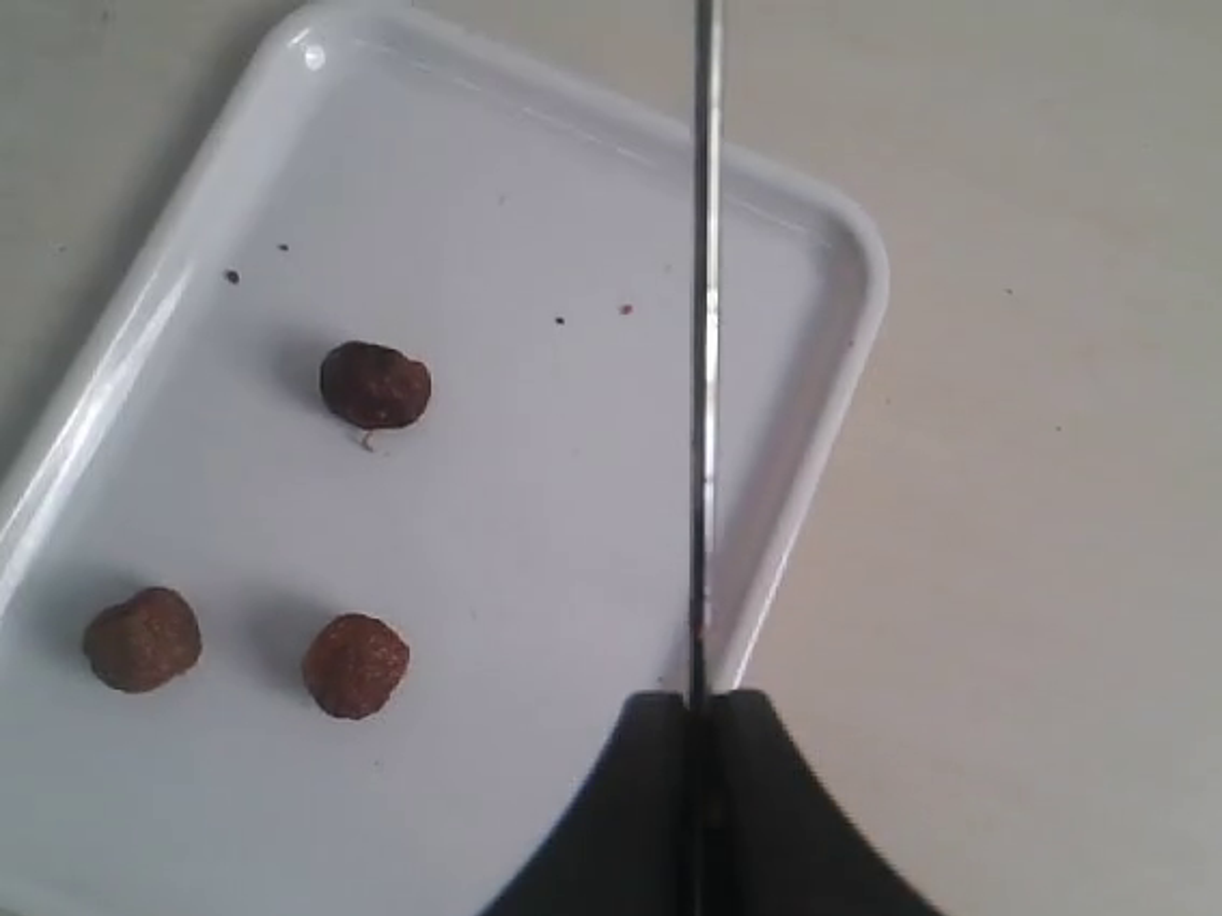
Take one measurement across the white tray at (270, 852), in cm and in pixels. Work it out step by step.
Physical size ≈ 17.6 cm
Edges: (60, 394), (677, 660)
Apparent size = √((677 - 60)² + (660 - 394)²) = 672 px
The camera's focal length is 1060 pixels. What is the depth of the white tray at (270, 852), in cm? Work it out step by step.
Depth = focal length · physical size / apparent size = 1060 · 17.6 / 672 = 27.8 cm
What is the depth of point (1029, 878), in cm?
28.7
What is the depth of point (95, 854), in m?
0.264
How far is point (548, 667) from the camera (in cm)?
28.4
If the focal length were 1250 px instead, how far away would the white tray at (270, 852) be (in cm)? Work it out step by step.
Depth = focal length · physical size / apparent size = 1250 · 17.6 / 672 = 32.7 cm
